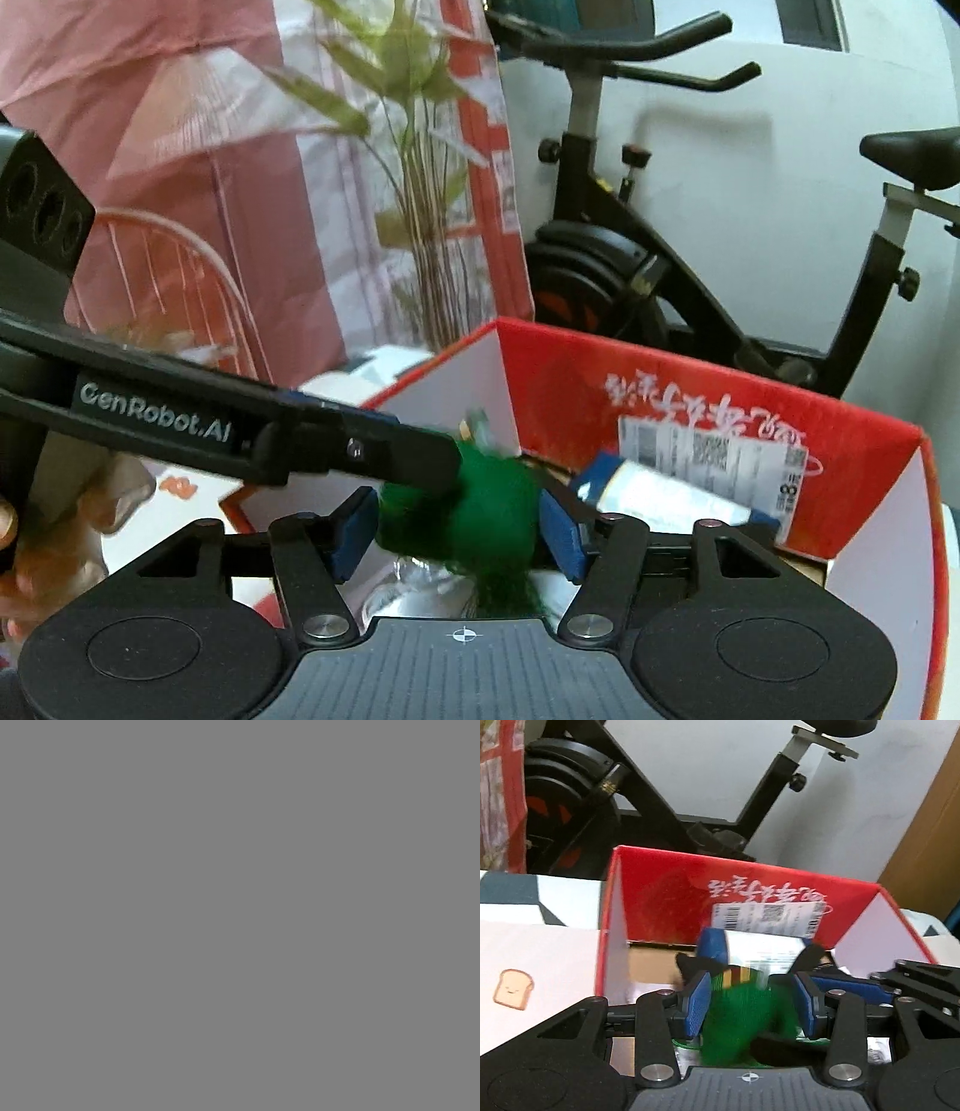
1. From point (854,855), how far is the open red box seen at (672,892) (centimeters)?
71.5 centimetres
2. is the open red box seen at (672,892) behind the exercise bike seen at (644,796) depth-wise
True or false?
False
3. Is it point (758,904) or point (570,789) that's farther from the camera?
Point (570,789)
4. What depth does the camera see point (854,855) at (centimeters)?
85.6 centimetres
5. Need to know the nearer one: point (886,987) or point (788,754).
Point (886,987)
6. Checking: how far is point (863,763) from my camera right now (centimeters)?
81.8 centimetres
